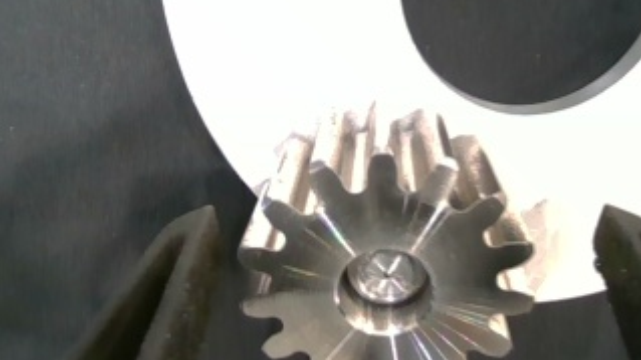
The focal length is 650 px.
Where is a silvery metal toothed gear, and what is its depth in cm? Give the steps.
Location: (384, 248)
Edges: (240, 257), (529, 257)
Size in the image = 529 − 240 = 289 px
Physical size ≈ 4.8 cm
Distance = focal length × physical size / size in the image = 650 × 4.8 / 289 = 10.8 cm
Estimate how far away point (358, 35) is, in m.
0.125
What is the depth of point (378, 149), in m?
0.107
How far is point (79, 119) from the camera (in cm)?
13.7
